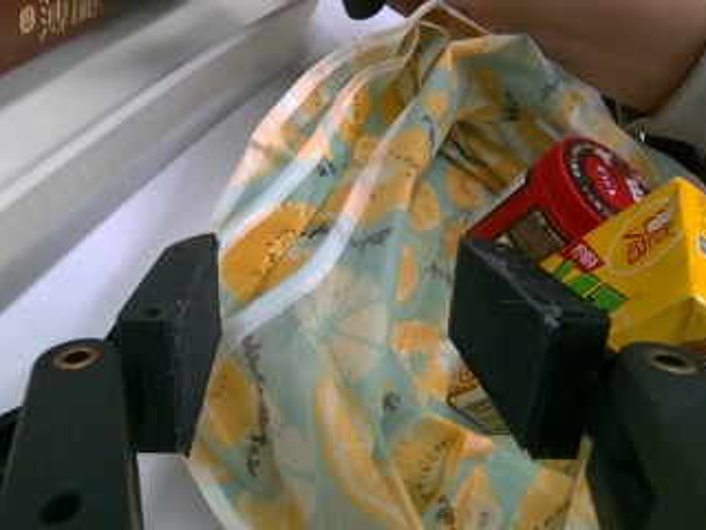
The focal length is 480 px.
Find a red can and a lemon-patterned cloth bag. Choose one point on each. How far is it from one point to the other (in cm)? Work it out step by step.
Red can: pixel (572, 193), depth ≈ 20.6 cm
Lemon-patterned cloth bag: pixel (351, 277), depth ≈ 15.1 cm
Offset in the image plane ≈ 10.9 cm
Depth offset = 20.6 − 15.1 = 5.5 cm
Straight-line distance = √(offset in the image plane² + depth offset²) = √(10.9² + 5.5²) = 12.2 cm
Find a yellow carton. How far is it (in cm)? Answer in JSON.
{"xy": [671, 266], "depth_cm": 14.6}
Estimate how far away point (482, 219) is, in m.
0.251
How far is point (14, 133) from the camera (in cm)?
19.9
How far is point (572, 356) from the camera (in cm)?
7.2
